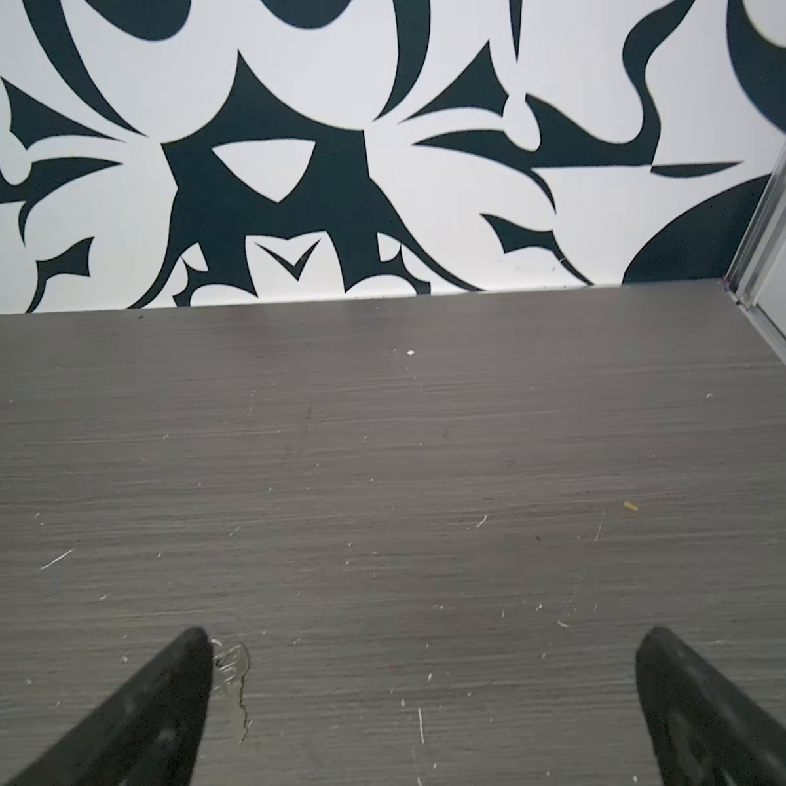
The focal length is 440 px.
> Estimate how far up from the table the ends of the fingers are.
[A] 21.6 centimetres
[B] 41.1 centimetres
[A]
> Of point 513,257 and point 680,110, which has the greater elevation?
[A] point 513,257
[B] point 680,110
[B]
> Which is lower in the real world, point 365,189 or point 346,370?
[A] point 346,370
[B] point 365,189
[A]
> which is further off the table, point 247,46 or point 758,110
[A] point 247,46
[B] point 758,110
[A]
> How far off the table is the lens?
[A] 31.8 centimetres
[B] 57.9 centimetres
[A]
